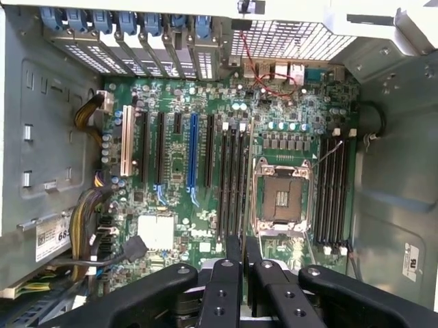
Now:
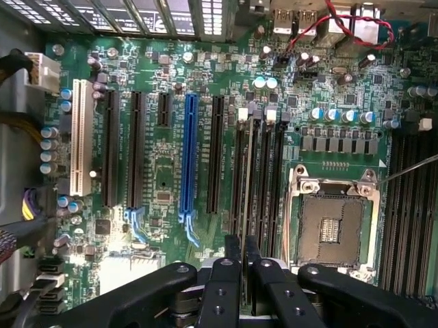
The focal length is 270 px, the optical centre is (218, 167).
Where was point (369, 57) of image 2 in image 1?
[302, 90]
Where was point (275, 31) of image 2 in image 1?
[245, 76]
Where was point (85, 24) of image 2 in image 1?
[129, 71]
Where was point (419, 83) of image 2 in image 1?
[336, 106]
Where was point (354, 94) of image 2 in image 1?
[296, 113]
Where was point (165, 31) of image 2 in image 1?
[178, 74]
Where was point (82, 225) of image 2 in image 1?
[125, 195]
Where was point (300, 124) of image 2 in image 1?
[262, 132]
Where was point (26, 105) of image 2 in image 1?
[93, 121]
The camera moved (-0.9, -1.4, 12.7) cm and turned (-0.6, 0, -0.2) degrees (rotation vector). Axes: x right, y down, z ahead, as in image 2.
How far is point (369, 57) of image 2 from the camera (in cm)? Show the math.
Match in image 1: (302, 90)
Lens distortion: small
With the camera's turn undone = (302, 90) rotated by (0.6, 0, 0.2) degrees = (303, 87)
Disparity in x = 303 - 369 = -66 px
Pixels from centre = 303 - 218 = 85 px
Depth = (focal length × move right - pixels from centre × move ahead) / disparity = (270 × (-0.9) - 85 × 12.7) / (-66) = (-243 - 1079.5) / (-66) = -1322.5 / (-66) = 20.0 cm
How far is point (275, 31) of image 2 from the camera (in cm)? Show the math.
Match in image 1: (245, 76)
Lens distortion: small
With the camera's turn undone = (245, 76) rotated by (0.6, 0, 0.2) degrees = (245, 73)
Disparity in y = 73 - 31 = 42 px
Pixels from centre = 73 - 167 = -94 px
Depth = (focal length × move down - pixels from centre × move ahead) / disparity = (270 × (-1.4) - (-94) × 12.7) / 42 = (-378 - (-1193.8)) / 42 = 815.8 / 42 = 19.4 cm
